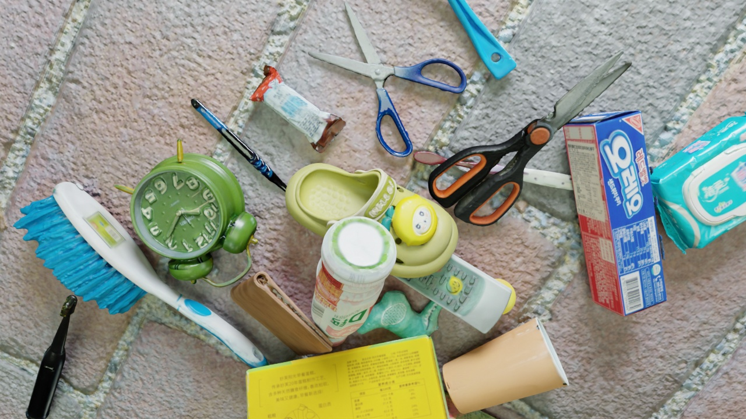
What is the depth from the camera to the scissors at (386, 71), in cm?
56.3
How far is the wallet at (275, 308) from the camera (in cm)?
59.5
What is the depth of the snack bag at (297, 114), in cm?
56.8
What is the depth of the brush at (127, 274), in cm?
60.9
